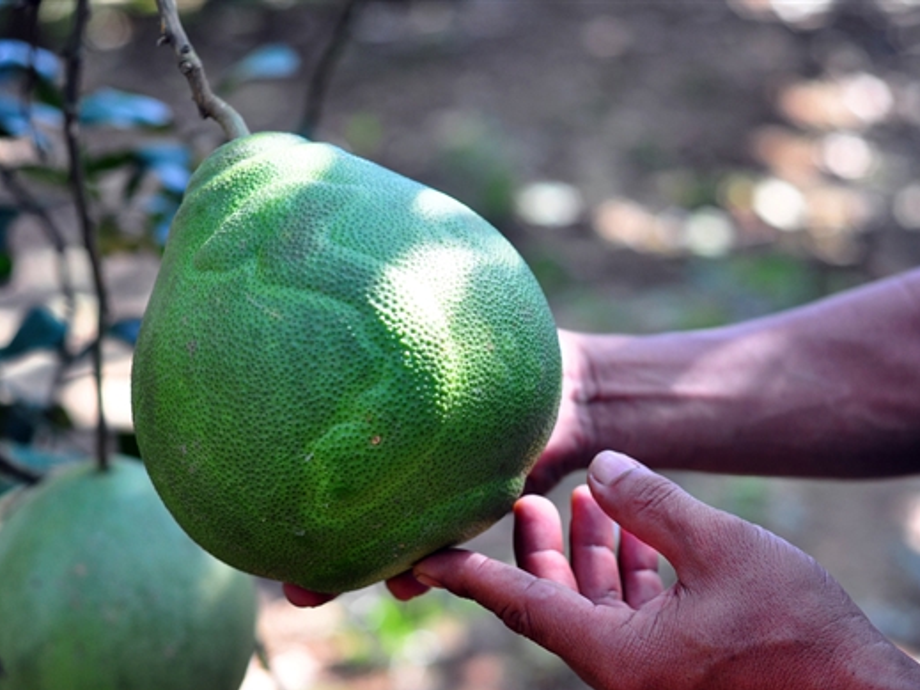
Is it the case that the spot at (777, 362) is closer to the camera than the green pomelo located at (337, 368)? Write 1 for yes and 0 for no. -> 0
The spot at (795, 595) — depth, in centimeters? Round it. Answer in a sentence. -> In camera coordinates, the spot at (795, 595) has a depth of 67 centimeters.
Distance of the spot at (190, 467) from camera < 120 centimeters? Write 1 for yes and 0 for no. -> 1
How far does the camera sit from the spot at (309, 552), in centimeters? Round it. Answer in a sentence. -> Along the camera's viewing axis, the spot at (309, 552) is 65 centimeters out.
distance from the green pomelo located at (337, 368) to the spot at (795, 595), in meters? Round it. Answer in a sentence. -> The distance of the green pomelo located at (337, 368) from the spot at (795, 595) is about 0.21 meters.
